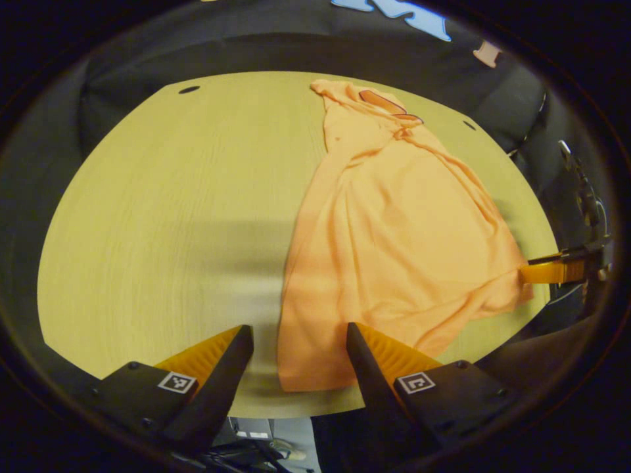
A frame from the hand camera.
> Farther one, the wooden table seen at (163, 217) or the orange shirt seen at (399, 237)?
orange shirt
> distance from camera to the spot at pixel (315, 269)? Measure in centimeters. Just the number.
16.3
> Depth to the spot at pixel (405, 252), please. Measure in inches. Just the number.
7.4
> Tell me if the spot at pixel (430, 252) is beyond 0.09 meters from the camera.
yes
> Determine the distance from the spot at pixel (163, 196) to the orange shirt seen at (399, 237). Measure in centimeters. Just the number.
23.8
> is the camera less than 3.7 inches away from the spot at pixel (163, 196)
no
